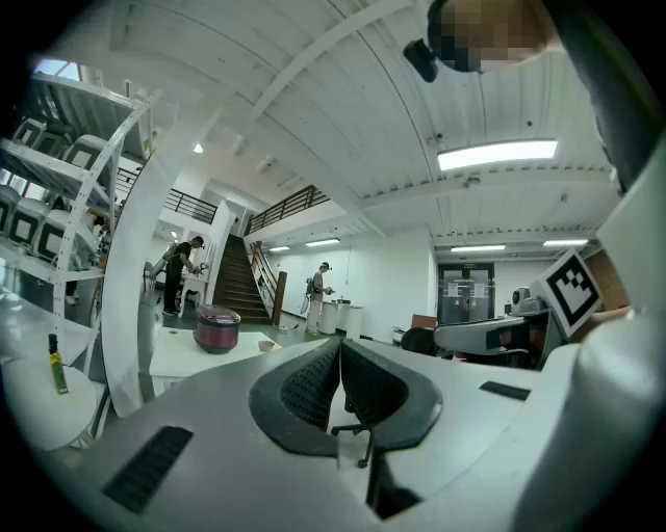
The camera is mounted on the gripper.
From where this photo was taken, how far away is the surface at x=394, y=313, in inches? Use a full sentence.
The distance from the camera to the surface at x=394, y=313 is 120.8 inches.
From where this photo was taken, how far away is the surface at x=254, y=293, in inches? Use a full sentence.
The distance from the camera to the surface at x=254, y=293 is 155.0 inches.
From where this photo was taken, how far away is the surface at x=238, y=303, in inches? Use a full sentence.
The distance from the camera to the surface at x=238, y=303 is 128.9 inches.
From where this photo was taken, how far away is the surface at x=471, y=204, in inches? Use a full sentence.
The distance from the camera to the surface at x=471, y=204 is 82.9 inches.
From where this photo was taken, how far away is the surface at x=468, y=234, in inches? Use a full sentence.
The distance from the camera to the surface at x=468, y=234 is 120.0 inches.
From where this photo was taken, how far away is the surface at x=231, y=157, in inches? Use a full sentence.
The distance from the camera to the surface at x=231, y=157 is 224.4 inches.
